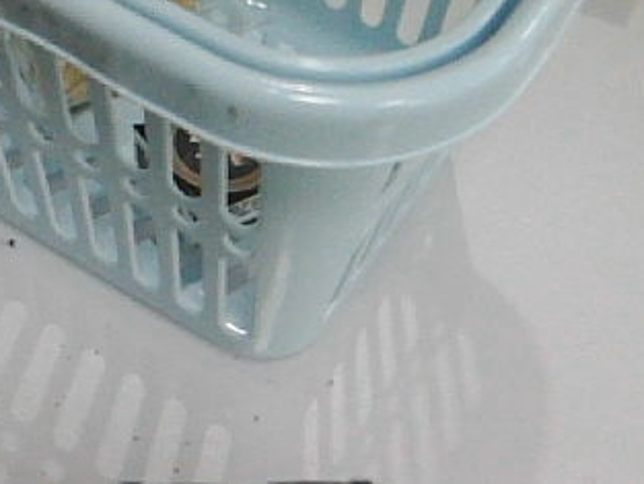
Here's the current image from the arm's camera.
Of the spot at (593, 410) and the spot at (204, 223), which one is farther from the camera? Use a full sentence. For the spot at (204, 223) versus the spot at (593, 410), the deeper object is the spot at (593, 410).
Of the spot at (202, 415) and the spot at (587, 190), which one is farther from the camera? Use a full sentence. For the spot at (587, 190) versus the spot at (202, 415), the deeper object is the spot at (587, 190).
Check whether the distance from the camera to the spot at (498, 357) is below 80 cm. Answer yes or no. Yes
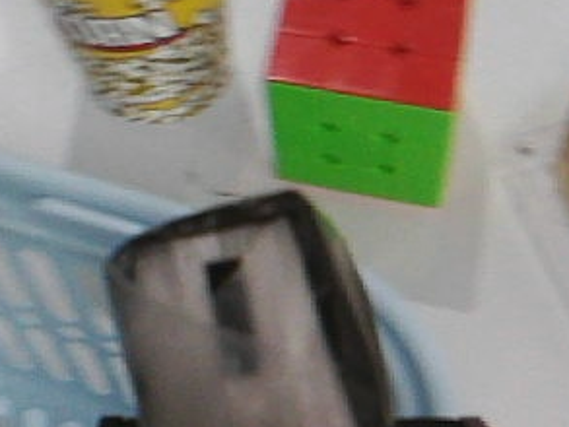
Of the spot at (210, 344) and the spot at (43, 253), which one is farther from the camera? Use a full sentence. For the spot at (43, 253) versus the spot at (210, 344), the deeper object is the spot at (43, 253).
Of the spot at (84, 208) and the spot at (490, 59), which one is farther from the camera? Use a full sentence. For the spot at (490, 59) versus the spot at (84, 208), the deeper object is the spot at (490, 59).
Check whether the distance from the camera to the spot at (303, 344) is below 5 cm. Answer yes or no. No
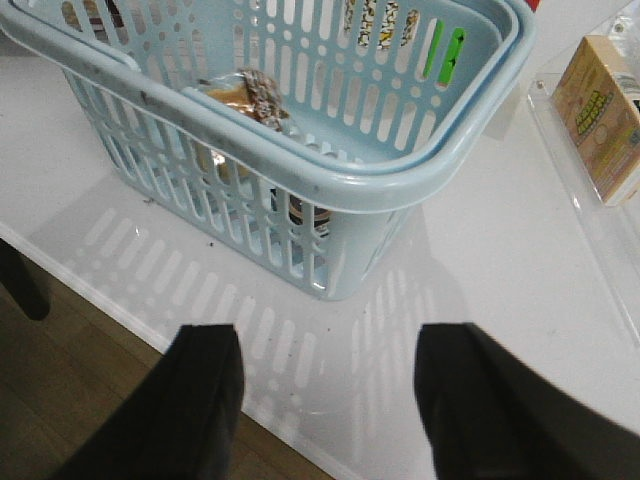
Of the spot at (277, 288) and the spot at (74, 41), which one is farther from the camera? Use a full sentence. For the spot at (74, 41) versus the spot at (277, 288), the deeper object is the spot at (277, 288).
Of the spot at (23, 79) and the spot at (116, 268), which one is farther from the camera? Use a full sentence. For the spot at (116, 268) versus the spot at (23, 79), the deeper object is the spot at (23, 79).
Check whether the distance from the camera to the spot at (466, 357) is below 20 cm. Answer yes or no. Yes
